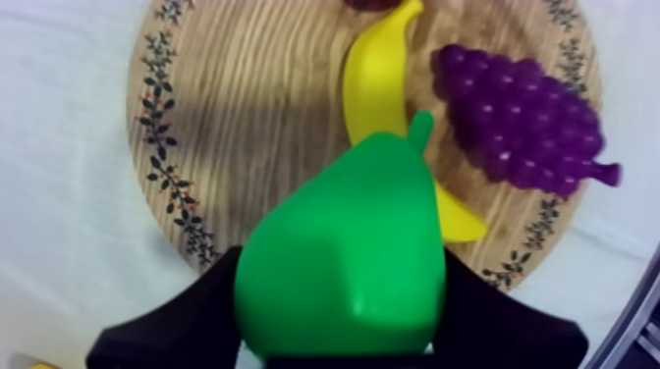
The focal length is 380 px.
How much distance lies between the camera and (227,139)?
239mm

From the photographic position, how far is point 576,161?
0.192 m

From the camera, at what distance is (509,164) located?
212mm

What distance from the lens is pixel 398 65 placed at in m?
0.204

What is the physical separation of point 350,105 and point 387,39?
0.145 ft

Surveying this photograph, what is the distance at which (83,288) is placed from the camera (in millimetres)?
278

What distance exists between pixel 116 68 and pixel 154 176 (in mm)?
83

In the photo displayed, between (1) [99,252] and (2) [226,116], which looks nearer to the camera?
(2) [226,116]

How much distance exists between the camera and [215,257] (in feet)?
0.838

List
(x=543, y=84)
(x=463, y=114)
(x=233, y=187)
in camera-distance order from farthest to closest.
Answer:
(x=233, y=187) → (x=463, y=114) → (x=543, y=84)

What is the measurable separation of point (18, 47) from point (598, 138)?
42.5 cm

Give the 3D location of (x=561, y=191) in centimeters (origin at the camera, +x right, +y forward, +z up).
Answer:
(15.0, 21.2, -0.3)

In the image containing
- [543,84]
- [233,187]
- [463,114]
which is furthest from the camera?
[233,187]

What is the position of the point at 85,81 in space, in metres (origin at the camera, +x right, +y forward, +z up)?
(-0.178, 0.228, 0.077)

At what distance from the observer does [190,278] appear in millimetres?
271

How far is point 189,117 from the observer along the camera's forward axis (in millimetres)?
230

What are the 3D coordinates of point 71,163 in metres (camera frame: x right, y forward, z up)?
(-0.201, 0.246, 0.019)

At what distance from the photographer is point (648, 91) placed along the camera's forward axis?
0.231 metres

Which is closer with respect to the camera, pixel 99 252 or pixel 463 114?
pixel 463 114

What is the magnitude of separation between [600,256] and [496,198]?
0.137 metres

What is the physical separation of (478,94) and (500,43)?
5.3cm

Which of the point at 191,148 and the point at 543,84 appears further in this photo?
the point at 191,148

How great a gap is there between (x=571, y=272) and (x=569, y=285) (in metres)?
0.013
